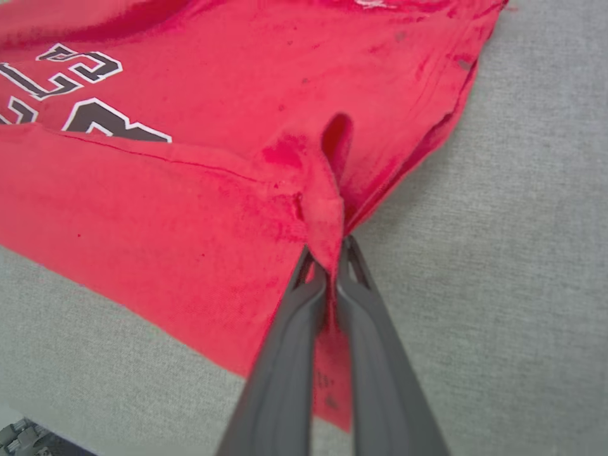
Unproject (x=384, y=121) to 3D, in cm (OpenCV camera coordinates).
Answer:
(4.2, -5.6, 15.9)

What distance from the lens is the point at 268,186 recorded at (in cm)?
16.4

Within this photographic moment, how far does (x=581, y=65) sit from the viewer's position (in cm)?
15.3

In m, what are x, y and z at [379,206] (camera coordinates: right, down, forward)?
(0.040, -0.012, 0.163)

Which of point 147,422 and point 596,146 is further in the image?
point 147,422

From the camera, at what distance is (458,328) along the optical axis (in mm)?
146

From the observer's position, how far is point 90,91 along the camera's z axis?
22.1cm

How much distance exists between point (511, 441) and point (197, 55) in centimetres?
28.9

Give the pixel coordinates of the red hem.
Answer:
[325, 215]

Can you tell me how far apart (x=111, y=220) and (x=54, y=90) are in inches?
4.82

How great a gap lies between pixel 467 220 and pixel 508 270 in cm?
3.1

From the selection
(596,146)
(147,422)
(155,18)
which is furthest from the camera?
(155,18)

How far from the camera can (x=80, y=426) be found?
0.202 m

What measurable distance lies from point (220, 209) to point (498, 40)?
18.7cm

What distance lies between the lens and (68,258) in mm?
202

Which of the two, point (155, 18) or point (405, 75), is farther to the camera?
point (155, 18)

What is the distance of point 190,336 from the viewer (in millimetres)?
179

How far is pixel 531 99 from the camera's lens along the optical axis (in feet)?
0.508
